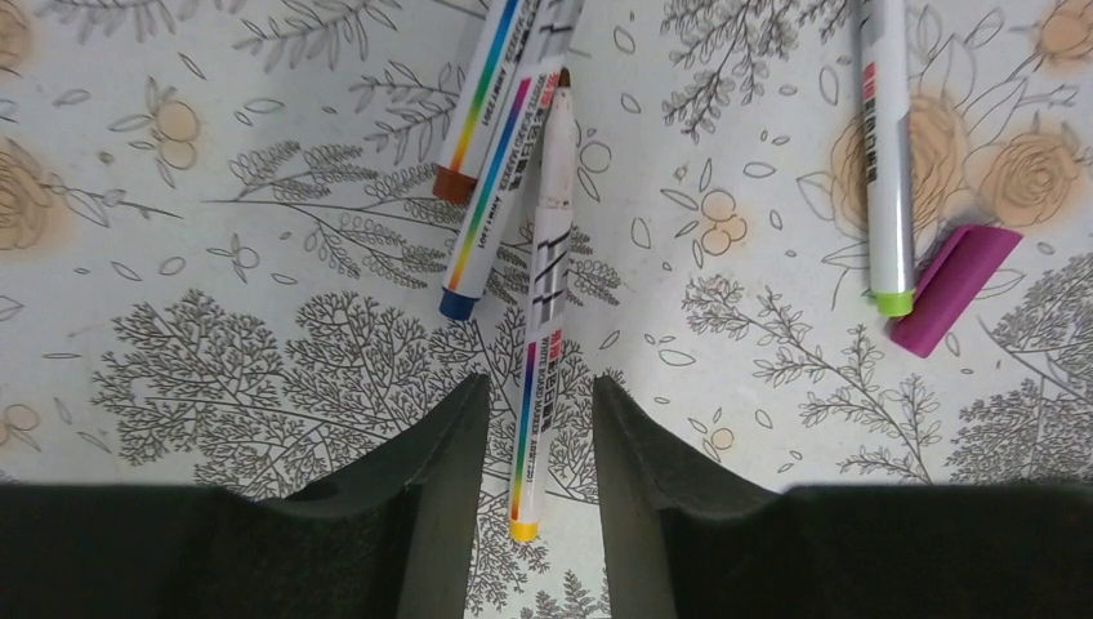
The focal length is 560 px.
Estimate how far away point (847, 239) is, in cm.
15.8
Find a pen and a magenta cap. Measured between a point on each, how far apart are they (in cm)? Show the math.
Pen: pixel (548, 289), depth ≈ 15.3 cm
Magenta cap: pixel (977, 248), depth ≈ 15.4 cm
Difference across the image ≈ 12.1 cm
Depth difference = 15.4 - 15.3 = 0.1 cm
Total distance = √(difference across the image² + depth difference²) = √(12.1² + 0.1²) = 12.1 cm
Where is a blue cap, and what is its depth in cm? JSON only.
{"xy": [456, 306], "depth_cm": 14.7}
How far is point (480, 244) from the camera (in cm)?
14.2
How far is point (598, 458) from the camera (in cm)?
13.1
